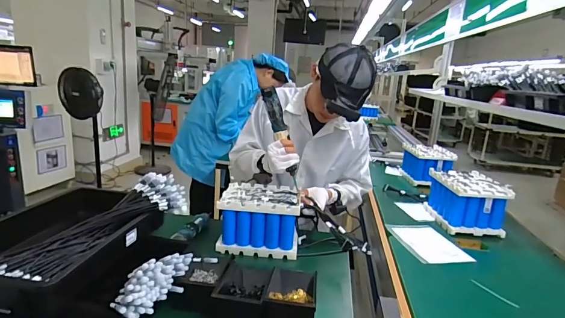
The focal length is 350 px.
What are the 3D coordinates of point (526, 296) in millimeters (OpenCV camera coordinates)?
(601, 339, 855)

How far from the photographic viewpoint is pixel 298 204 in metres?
0.97

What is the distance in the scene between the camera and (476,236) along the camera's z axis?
1.07 metres

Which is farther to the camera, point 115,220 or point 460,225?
point 460,225

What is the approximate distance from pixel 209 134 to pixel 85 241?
142.8 cm

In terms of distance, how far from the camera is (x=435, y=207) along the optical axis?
1194mm

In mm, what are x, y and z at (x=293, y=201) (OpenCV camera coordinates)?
(31, 124, 1012)

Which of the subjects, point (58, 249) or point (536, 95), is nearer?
point (58, 249)

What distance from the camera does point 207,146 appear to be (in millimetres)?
2212

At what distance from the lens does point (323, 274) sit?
37.86 inches

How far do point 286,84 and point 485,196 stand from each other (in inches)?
57.21

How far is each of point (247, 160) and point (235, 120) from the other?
975 mm

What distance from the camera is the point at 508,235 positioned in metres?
1.05

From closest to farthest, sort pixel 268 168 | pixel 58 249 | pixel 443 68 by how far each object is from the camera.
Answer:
pixel 58 249 → pixel 268 168 → pixel 443 68

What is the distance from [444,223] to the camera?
1.12 metres

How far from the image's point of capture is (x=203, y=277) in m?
0.85

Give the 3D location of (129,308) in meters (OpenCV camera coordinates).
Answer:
(-0.258, 0.252, 0.585)

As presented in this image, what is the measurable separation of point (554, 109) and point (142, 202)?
103.7 centimetres

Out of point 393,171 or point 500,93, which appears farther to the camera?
point 393,171

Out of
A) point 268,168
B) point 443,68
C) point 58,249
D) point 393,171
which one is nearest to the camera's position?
point 58,249

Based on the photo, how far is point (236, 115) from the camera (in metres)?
2.11

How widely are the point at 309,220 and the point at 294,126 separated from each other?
34.6cm

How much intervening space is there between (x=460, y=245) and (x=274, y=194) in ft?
1.90
